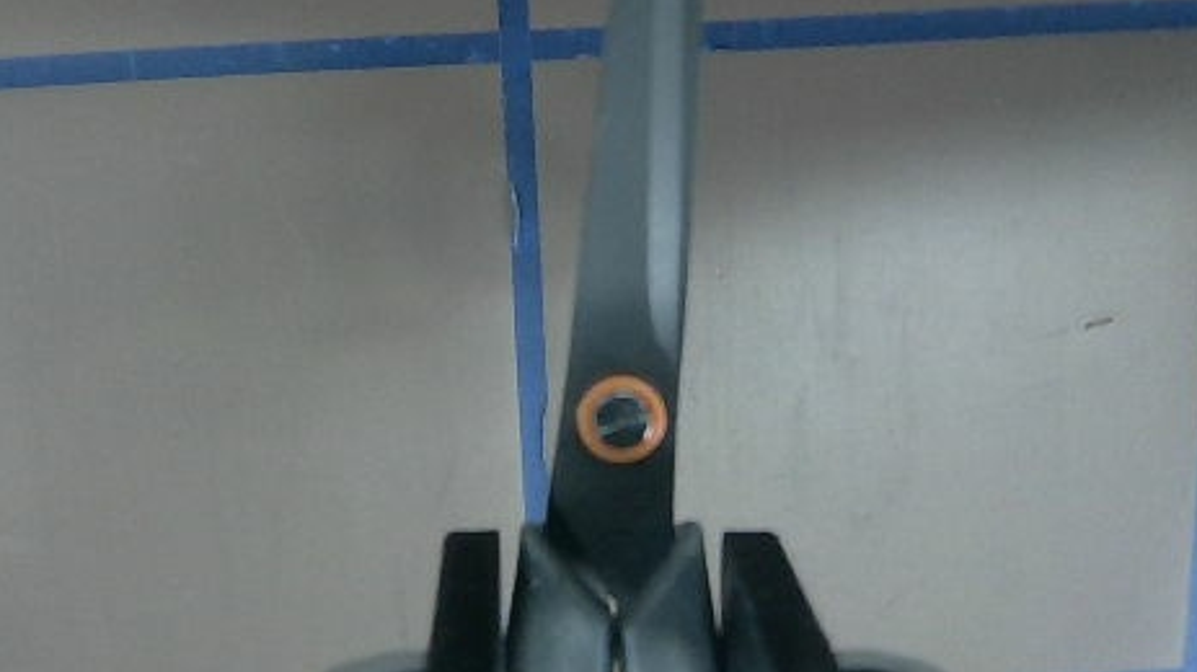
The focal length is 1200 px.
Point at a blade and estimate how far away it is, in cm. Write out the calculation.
Position in the image: (608, 510)
Endpoints: (595, 150), (690, 156)
Apparent size = sqrt((690 - 595)**2 + (156 - 150)**2) = 95 px
Real size ~ 1.2 cm
Depth = focal length * real size / apparent size = 1200 * 1.2 / 95 = 15.2 cm
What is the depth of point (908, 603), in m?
0.417
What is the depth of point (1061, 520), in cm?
41.5
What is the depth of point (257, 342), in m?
0.397
